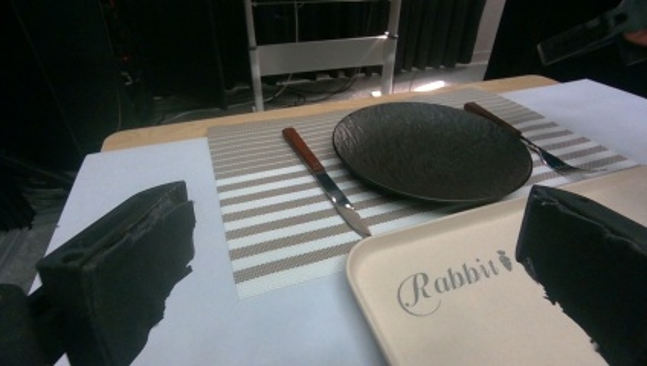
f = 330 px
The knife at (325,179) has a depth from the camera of 336 mm.
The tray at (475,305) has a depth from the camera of 223 mm.
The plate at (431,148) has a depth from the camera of 379 mm.
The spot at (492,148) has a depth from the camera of 370 mm.
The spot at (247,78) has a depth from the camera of 2273 mm.
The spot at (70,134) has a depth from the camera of 1153 mm.
